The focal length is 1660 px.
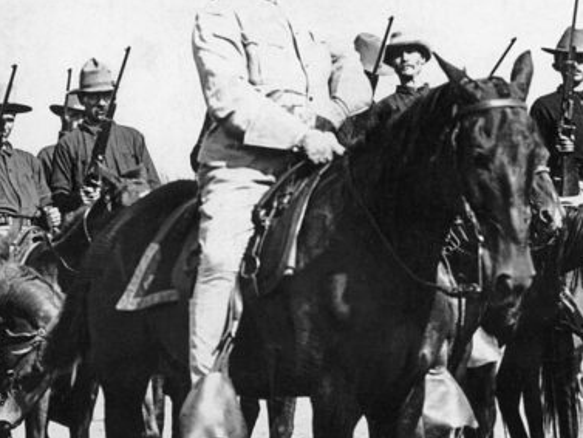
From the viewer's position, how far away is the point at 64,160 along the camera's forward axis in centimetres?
1733

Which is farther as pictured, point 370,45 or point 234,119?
point 370,45

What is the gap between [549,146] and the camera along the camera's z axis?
15281mm

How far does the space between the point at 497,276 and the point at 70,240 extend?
31.3 feet

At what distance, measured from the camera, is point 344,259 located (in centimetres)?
735

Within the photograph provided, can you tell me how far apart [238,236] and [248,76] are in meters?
0.87

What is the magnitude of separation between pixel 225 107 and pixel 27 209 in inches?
411

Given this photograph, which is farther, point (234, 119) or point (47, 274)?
point (47, 274)

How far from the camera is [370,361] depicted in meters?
7.26

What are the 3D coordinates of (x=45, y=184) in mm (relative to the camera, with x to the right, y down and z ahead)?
(-2760, -380, 18698)

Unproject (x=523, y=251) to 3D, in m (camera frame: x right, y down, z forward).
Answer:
(0.93, 0.13, 6.61)

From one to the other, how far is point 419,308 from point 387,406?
0.49m

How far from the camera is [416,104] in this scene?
7.25 m

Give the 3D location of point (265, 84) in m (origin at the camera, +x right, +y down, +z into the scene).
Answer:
(-0.13, -0.66, 8.16)

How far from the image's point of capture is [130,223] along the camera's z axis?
28.8 feet

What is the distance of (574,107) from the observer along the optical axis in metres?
16.0

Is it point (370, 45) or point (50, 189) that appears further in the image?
point (50, 189)

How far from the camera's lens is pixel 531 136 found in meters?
6.74

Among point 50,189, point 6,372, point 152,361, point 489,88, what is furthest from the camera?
point 50,189

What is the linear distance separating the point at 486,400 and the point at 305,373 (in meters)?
6.99

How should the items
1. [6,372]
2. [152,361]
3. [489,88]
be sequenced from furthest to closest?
1. [6,372]
2. [152,361]
3. [489,88]

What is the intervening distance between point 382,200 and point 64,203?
34.2ft

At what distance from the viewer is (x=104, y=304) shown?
28.4 ft
